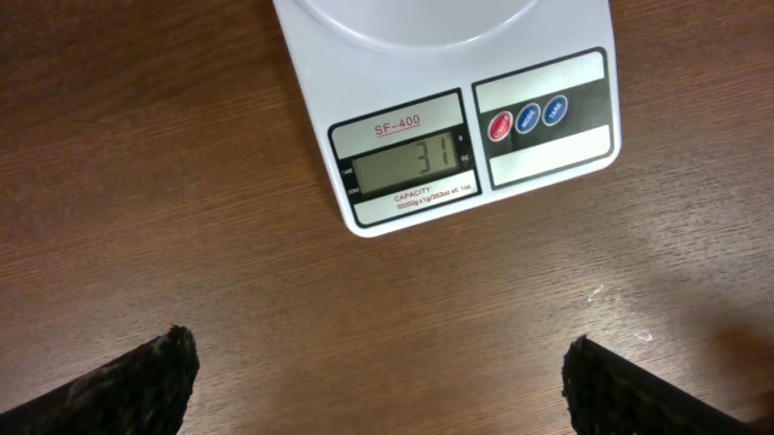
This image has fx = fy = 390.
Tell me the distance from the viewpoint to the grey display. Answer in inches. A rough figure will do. 8 in
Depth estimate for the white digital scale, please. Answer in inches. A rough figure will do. 7 in
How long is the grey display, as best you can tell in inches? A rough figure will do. 2 in
